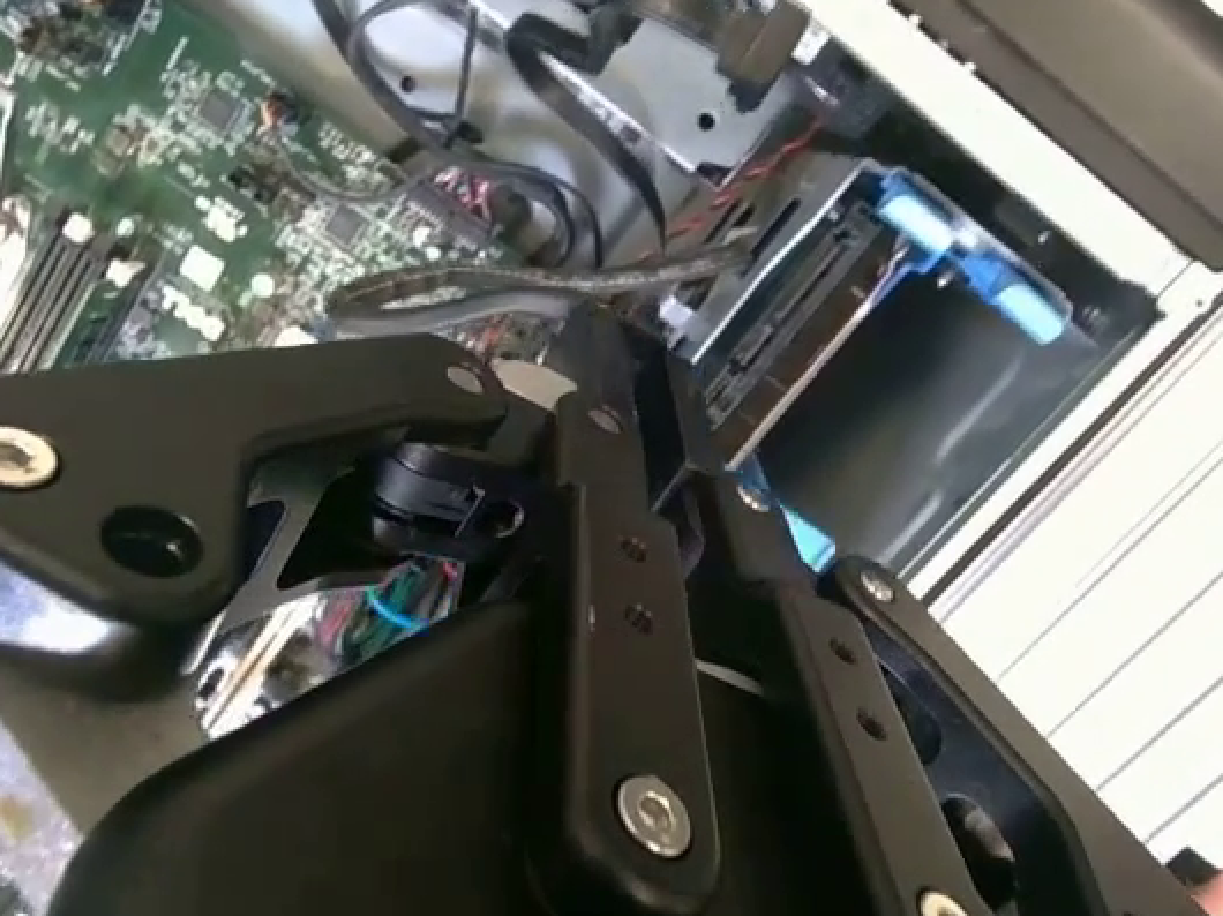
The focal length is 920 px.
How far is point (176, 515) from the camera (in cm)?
7.2
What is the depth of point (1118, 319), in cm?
19.3
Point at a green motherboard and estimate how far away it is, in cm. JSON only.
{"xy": [167, 162], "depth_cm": 33.2}
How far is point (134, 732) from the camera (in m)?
0.066
